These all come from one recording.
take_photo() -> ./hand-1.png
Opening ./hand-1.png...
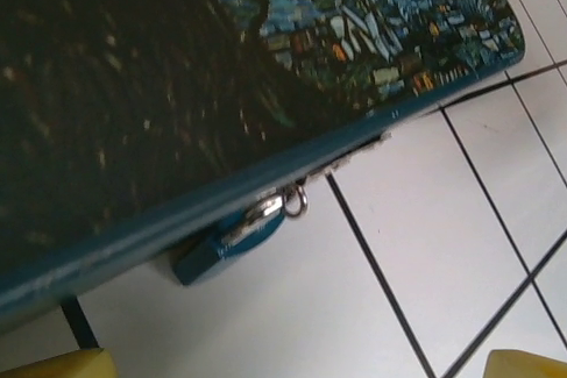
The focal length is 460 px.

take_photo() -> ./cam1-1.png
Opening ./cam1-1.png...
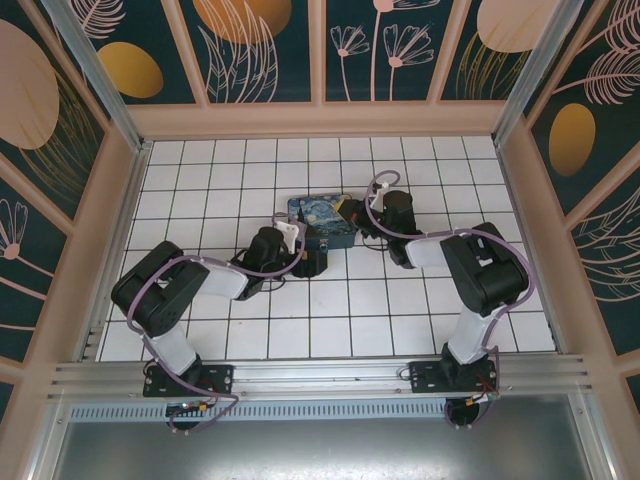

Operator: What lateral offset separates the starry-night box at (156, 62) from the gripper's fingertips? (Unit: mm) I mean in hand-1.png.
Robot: Left: 18 mm.
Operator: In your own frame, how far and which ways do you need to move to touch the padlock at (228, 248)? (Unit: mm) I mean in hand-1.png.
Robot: Left: 17 mm; up: 15 mm; forward: 24 mm.
